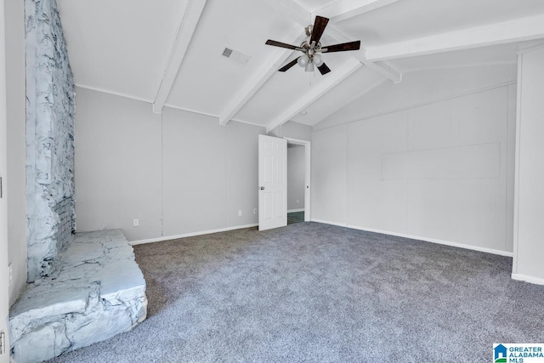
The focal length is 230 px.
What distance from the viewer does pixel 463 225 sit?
11.5 feet

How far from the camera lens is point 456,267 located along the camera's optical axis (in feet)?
9.01

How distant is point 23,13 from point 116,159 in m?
2.11

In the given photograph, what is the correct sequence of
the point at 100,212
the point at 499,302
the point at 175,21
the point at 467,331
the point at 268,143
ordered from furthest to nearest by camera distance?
1. the point at 268,143
2. the point at 100,212
3. the point at 175,21
4. the point at 499,302
5. the point at 467,331

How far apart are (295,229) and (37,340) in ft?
12.8

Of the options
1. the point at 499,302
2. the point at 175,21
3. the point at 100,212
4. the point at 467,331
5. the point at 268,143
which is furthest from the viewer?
the point at 268,143

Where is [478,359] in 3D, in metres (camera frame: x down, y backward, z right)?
(1.06, -1.35, 1.23)

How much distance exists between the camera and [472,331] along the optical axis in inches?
62.2

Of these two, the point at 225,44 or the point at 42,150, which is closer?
the point at 42,150

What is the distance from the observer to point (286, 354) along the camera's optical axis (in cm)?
137

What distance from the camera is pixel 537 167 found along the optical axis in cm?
232

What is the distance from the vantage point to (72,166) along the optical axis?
10.1 feet

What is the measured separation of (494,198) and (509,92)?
1.48 meters

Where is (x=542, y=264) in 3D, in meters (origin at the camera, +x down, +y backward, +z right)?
(0.85, -2.31, 2.77)

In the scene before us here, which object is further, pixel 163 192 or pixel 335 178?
pixel 335 178

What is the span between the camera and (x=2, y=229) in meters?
1.20

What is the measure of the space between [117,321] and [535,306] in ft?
10.9

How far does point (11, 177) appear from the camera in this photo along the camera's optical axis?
1.38m

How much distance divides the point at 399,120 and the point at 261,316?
4126mm

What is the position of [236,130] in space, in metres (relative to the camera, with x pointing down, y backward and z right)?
(-1.09, -4.80, -0.75)

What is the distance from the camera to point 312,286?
2236 millimetres

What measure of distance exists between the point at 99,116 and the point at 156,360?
3434mm

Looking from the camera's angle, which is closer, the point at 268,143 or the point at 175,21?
the point at 175,21
